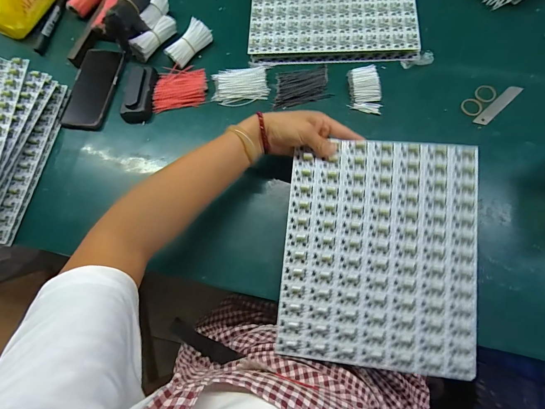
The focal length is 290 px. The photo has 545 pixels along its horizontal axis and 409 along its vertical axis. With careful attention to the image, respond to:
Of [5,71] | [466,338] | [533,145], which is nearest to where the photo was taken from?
[466,338]

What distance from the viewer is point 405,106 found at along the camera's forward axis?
18.47 inches

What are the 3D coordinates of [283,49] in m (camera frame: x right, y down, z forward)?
(0.019, -0.271, 0.501)

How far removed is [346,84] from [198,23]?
28.3 centimetres

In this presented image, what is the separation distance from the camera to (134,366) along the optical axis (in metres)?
0.26

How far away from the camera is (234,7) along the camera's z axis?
0.56 m

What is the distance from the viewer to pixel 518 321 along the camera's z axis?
372 millimetres

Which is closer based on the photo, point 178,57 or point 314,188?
point 314,188

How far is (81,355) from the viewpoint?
19.9cm

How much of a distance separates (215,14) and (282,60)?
17.6 centimetres

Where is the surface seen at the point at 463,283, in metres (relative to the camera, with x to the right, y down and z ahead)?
(0.241, 0.100, 0.364)

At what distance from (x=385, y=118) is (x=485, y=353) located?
0.77 m

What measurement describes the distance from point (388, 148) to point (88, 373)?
0.40 m

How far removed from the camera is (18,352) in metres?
0.20

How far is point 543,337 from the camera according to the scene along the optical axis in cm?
36.7

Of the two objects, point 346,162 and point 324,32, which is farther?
point 324,32

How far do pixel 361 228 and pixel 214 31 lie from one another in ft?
1.50

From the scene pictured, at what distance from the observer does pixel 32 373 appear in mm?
179

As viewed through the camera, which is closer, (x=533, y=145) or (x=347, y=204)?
(x=347, y=204)

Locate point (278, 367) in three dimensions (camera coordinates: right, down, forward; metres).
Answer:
(0.007, 0.187, 0.330)

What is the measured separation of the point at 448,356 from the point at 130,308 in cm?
37.0

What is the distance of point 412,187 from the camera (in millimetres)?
385

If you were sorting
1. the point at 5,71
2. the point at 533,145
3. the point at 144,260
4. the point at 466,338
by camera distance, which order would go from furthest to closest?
the point at 5,71, the point at 533,145, the point at 466,338, the point at 144,260
